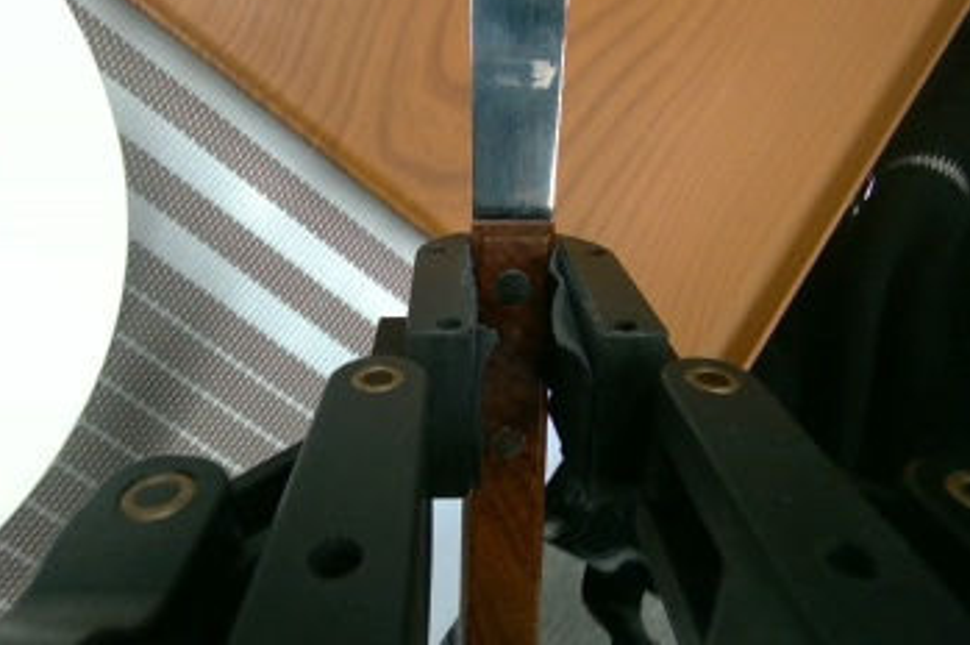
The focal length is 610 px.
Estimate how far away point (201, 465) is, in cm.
6.3
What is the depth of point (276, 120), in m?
0.19
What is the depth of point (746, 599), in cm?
5.4
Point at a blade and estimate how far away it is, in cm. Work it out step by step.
Pixel: (523, 120)
Endpoints: (473, 98), (560, 98)
Size in pixels = 560 - 473 = 87 px
Physical size ≈ 1.3 cm
Depth = focal length × physical size / size in pixels = 610 × 1.3 / 87 = 9.1 cm
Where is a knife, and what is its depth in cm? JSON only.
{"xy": [496, 512], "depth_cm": 10.6}
